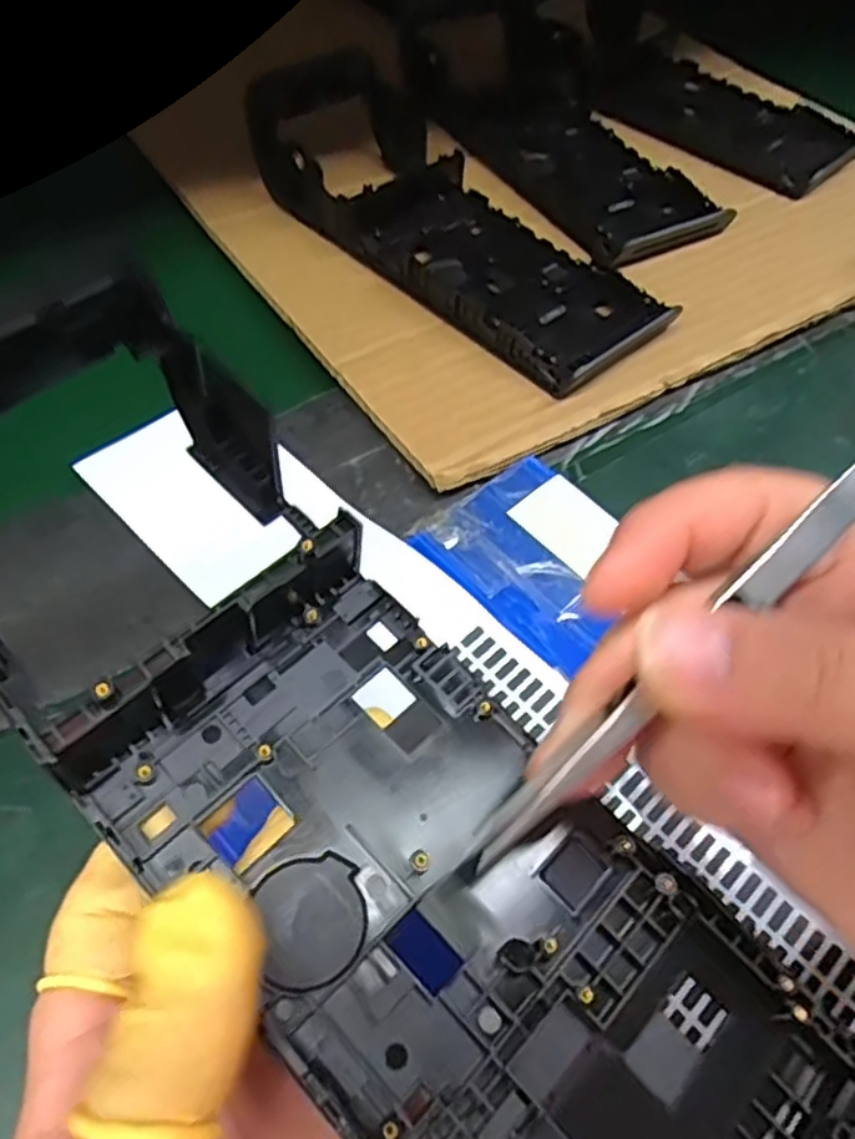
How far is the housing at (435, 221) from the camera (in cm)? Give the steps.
Endpoints: (254, 79), (610, 367)
Physical span ≈ 21.0 cm
Span in the image = √((610 − 254)² + (367 − 79)²) = 458 px
Focal length ≈ 810 px
Distance from the camera = focal length × physical span ÷ span in the image = 810 × 21.0 ÷ 458 = 37.1 cm
